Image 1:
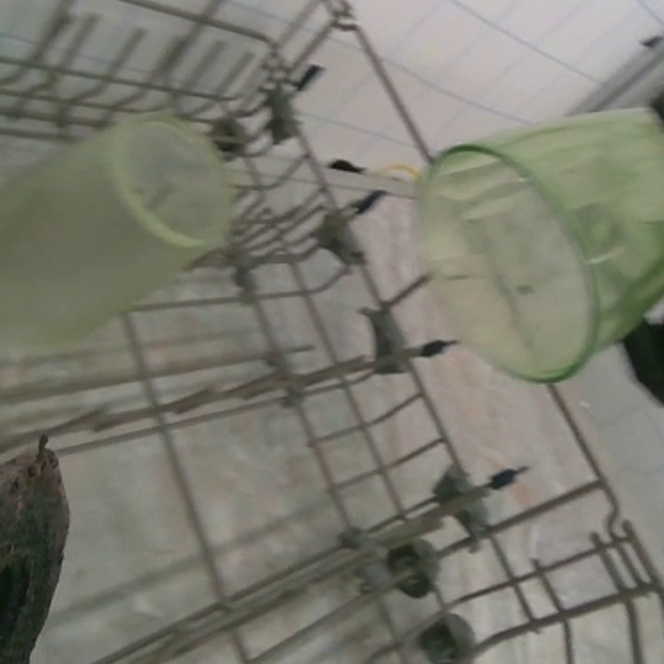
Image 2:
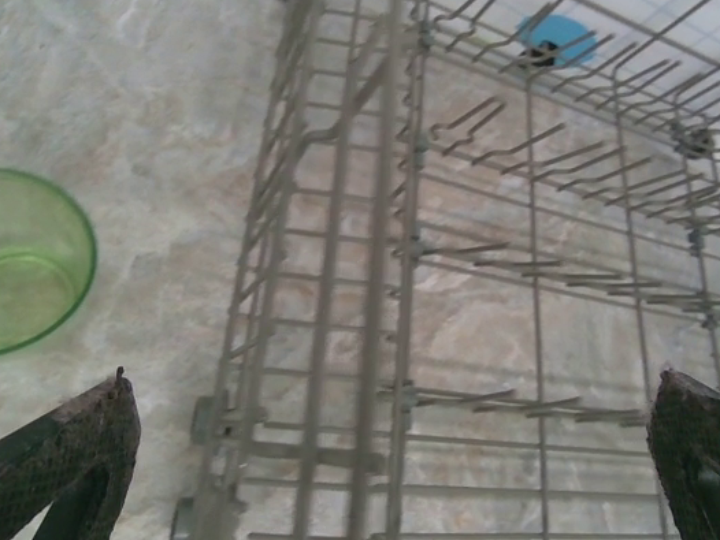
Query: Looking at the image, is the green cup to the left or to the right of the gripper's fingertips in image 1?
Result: right
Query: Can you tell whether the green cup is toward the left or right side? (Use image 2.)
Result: left
